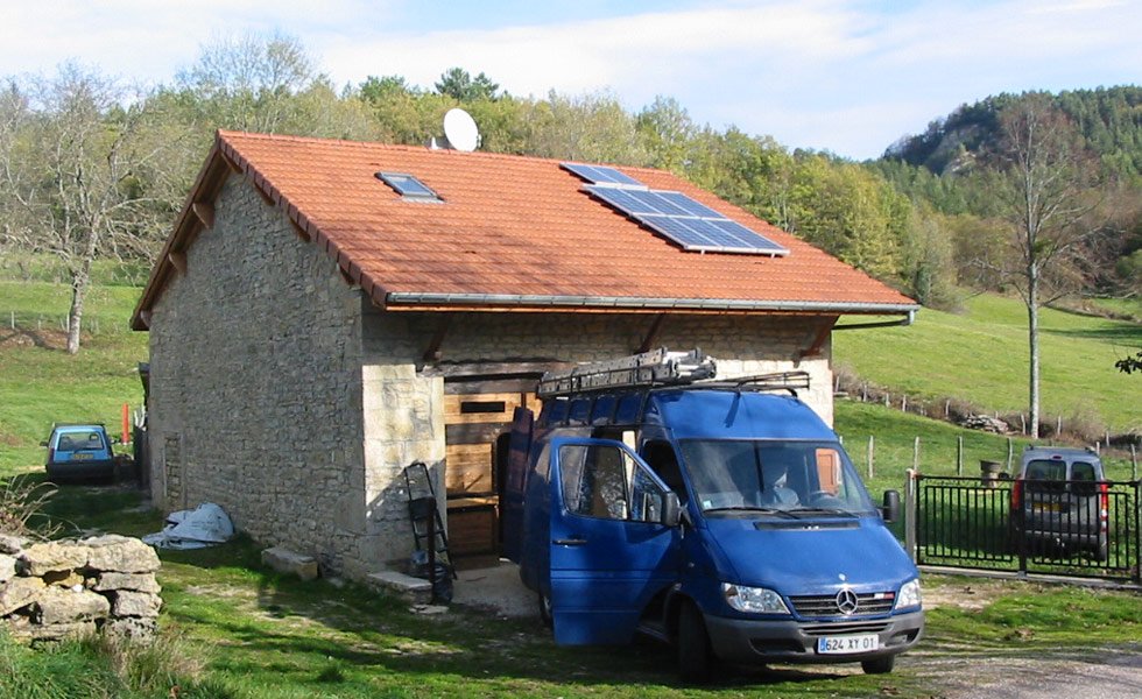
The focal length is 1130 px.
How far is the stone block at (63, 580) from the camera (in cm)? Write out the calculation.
Endpoints: (44, 581), (83, 577)
Actual size ≈ 30.9 cm
Size in pixels = sqrt((83 - 44)^2 + (581 - 577)^2) = 39 px
Distance = focal length * actual size / size in pixels = 1130 * 30.9 / 39 = 895.3 cm
